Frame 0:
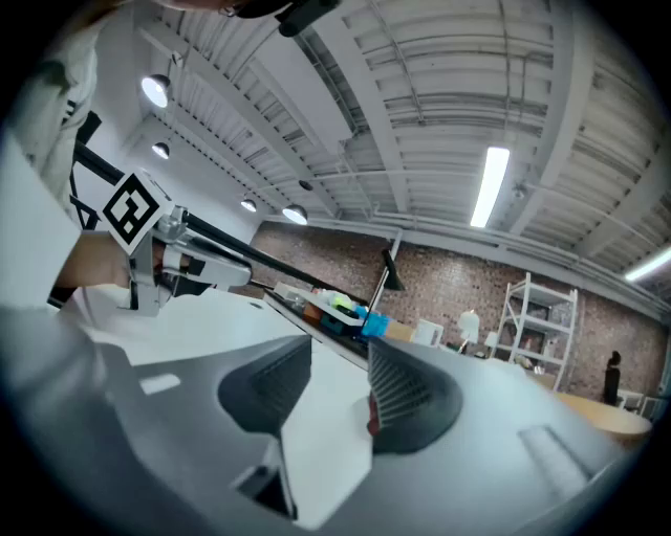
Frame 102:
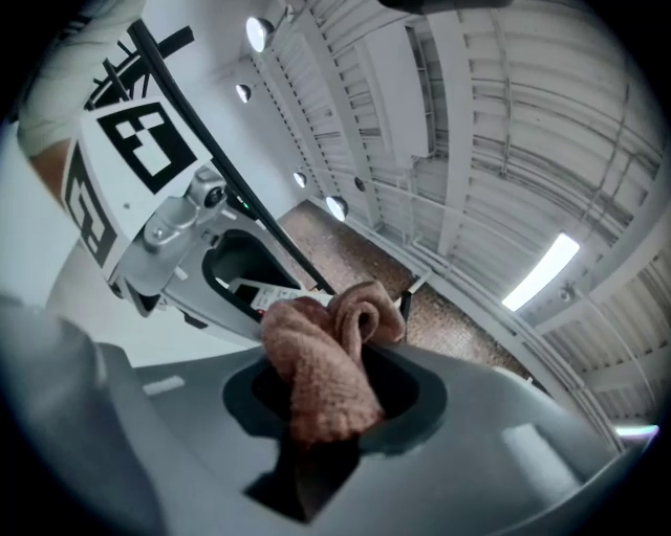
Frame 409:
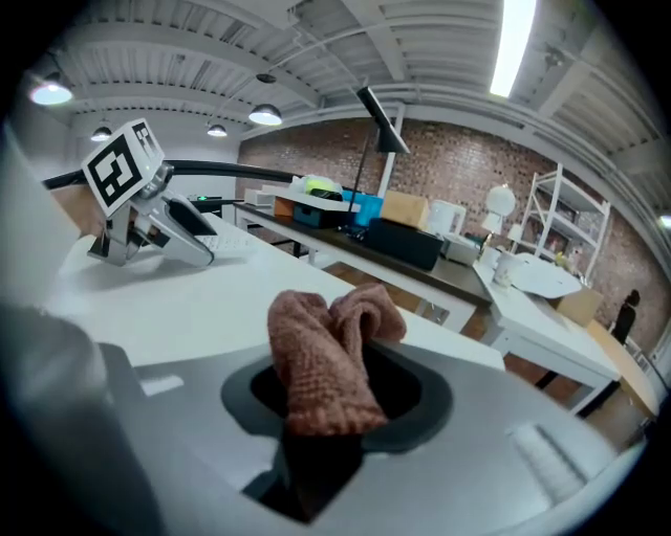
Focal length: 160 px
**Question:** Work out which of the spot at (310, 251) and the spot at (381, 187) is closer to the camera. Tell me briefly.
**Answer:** The spot at (310, 251) is the nearer one.

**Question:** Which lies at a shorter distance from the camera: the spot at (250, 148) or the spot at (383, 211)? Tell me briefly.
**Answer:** Should be the spot at (383, 211).

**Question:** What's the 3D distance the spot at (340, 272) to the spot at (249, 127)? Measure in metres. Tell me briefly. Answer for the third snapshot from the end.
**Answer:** About 3.35 m apart.

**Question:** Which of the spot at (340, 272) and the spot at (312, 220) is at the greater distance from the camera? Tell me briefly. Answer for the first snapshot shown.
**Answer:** The spot at (312, 220) lies farther out.

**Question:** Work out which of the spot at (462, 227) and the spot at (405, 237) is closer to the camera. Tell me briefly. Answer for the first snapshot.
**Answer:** Closer: the spot at (462, 227)

